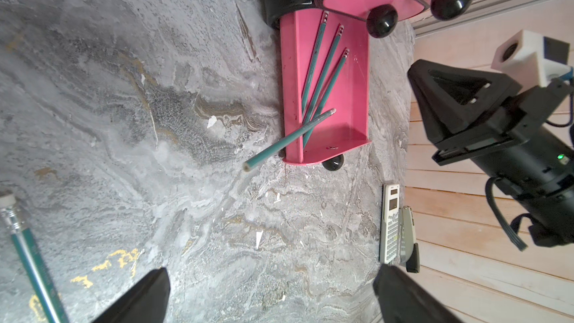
Measured only along the gripper's pointing direction, how far away from the fingertips is the bottom tray at (339, 134)? Tell me briefly.
Answer:
Roughly 24.5 centimetres.
lateral offset of the bottom tray at (339, 134) from the gripper fingers? Tell me briefly.
Answer:
It's 10.0 centimetres right.
